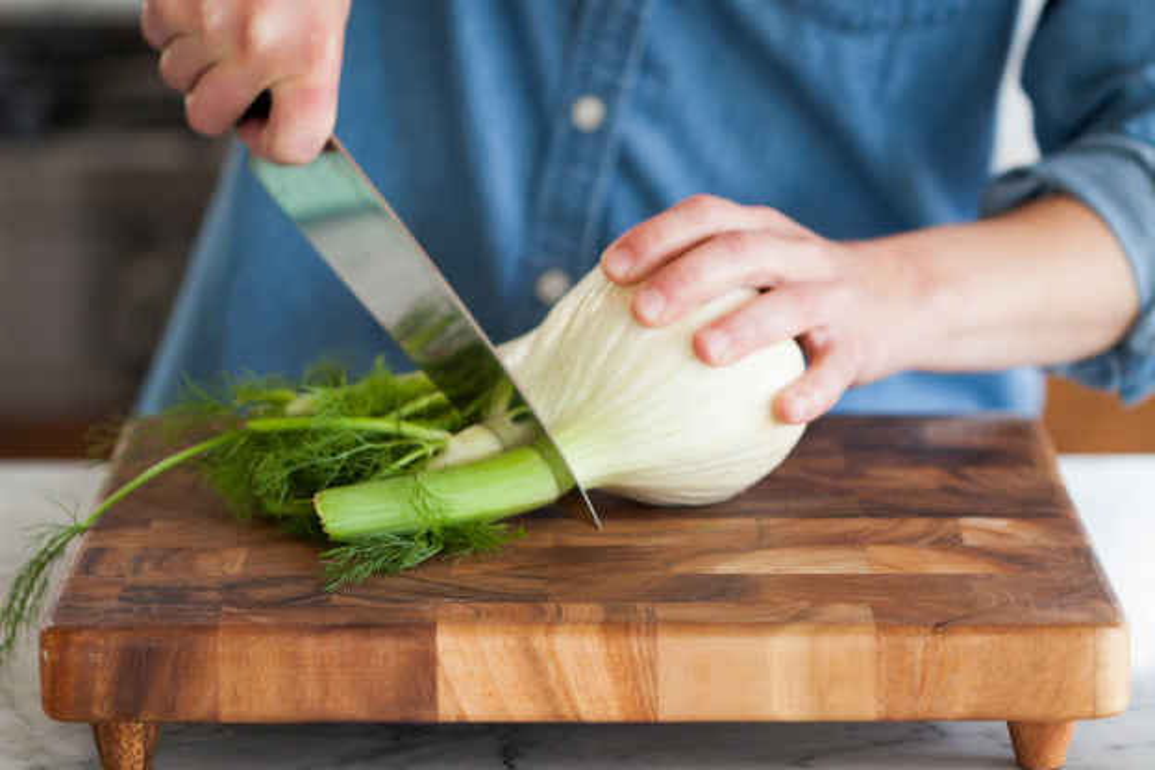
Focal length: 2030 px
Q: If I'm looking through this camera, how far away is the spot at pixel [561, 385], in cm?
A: Approximately 83.5 centimetres.
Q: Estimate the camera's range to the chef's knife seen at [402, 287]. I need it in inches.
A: Approximately 32.5 inches.
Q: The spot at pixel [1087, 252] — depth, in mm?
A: Approximately 912 millimetres.
